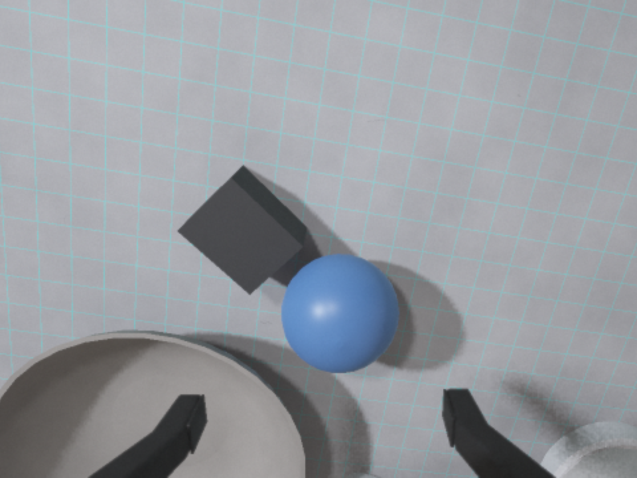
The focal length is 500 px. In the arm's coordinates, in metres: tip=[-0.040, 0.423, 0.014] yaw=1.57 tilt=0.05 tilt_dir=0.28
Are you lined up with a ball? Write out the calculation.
Ball: at (340, 314)
Where the gripper would land: (332, 265)
Gap right in the image ≈ 0.003 m
Gap up in the image ≈ -0.016 m
Image right, in the arm's axes = (cos(yaw), sin(yaw)) = (cos(1.57), sin(1.57)) = (0.001, 1.000)
Image up, in the arm's axes = (-sin(yaw), cos(yaw)) = (-1.000, 0.001)
Move = gap right · image right + gap up · image up = 0.003 · (0.001, 1.000) + (-0.016) · (-1.000, 0.001) = (0.016, 0.003) m
Goal = tip + move = (-0.040, 0.423) + (0.016, 0.003) = (-0.024, 0.426) m
Distance to move = √(0.016² + 0.003²) = 0.016 m
Lined up (within 0.02 m)? 0.016 < 0.02, so yes
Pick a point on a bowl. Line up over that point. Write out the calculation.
Bowl: at (126, 400)
Where the gripper would land: (332, 265)
Gap right in the image ≈ -0.140 m
Gap up in the image ≈ -0.108 m
Image right, in the arm's axes = (cos(yaw), sin(yaw)) = (cos(1.57), sin(1.57)) = (0.001, 1.000)
Image up, in the arm's axes = (-sin(yaw), cos(yaw)) = (-1.000, 0.001)
Move = gap right · image right + gap up · image up = -0.140 · (0.001, 1.000) + (-0.108) · (-1.000, 0.001) = (0.108, -0.140) m
Goal = tip + move = (-0.040, 0.423) + (0.108, -0.140) = (0.068, 0.283) m
Distance to move = √(0.108² + (-0.140)²) = 0.177 m
Already lined up (within 0.02 m)? 0.177 ≥ 0.02, so no
